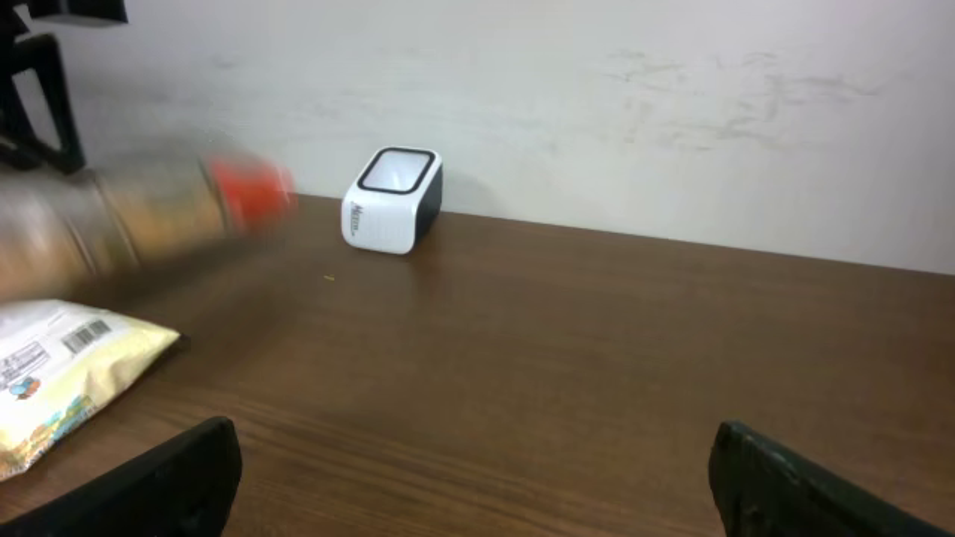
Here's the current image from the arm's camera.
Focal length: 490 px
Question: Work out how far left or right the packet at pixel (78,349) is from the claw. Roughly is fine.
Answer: 26 centimetres to the left

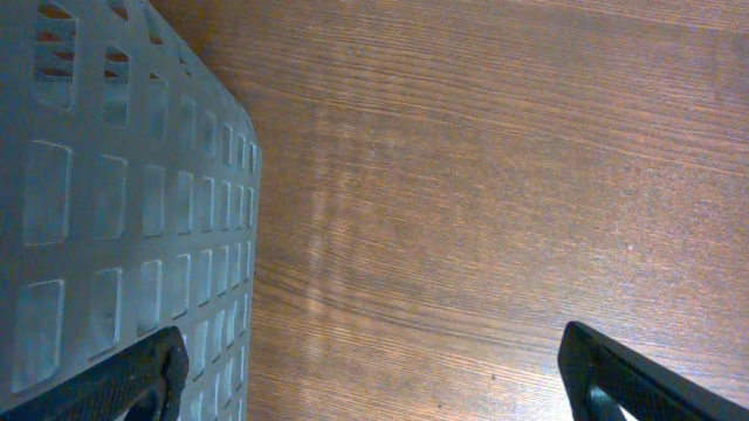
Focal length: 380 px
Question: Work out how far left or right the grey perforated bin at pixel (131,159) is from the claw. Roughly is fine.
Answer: 8 centimetres to the left

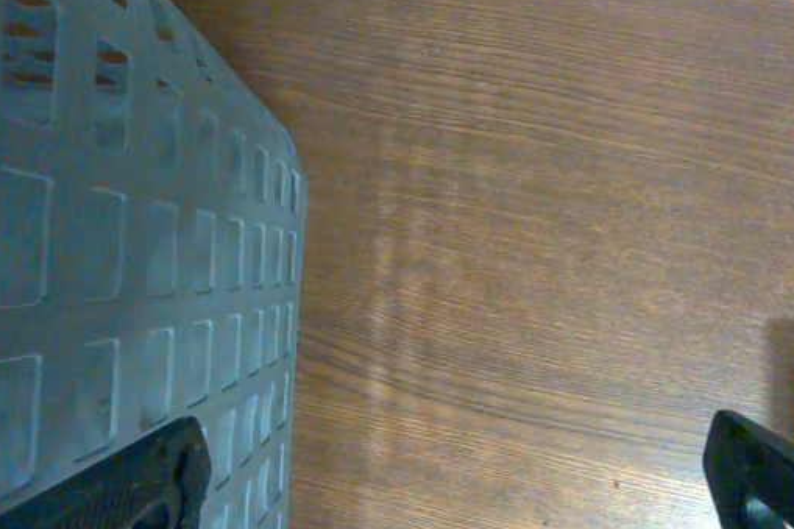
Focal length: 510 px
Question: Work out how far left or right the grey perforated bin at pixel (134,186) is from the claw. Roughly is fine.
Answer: 9 centimetres to the left

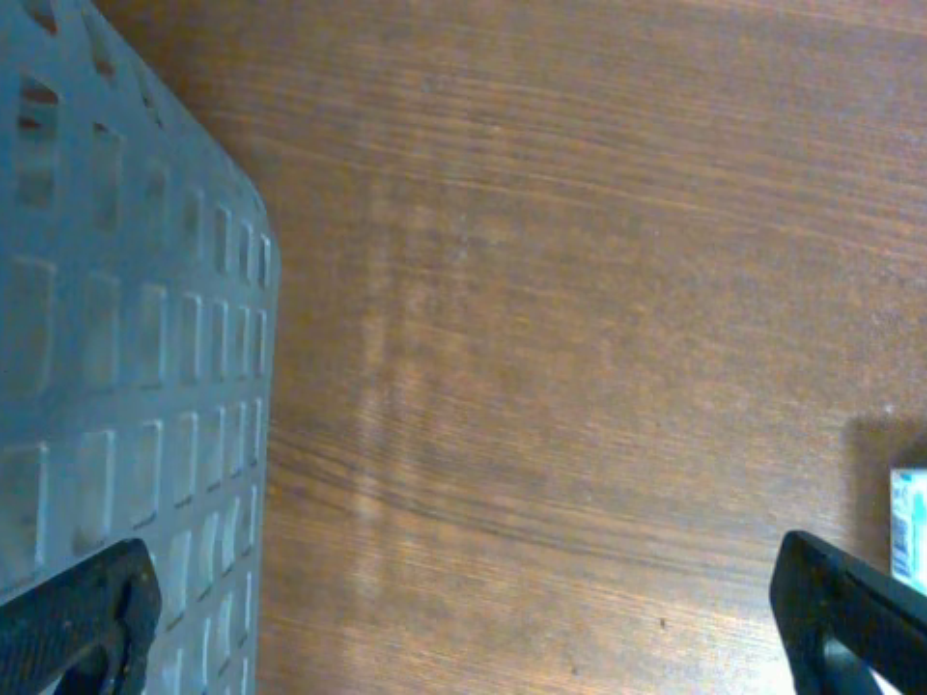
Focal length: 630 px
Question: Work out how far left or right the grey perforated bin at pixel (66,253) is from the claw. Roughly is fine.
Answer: 8 centimetres to the left

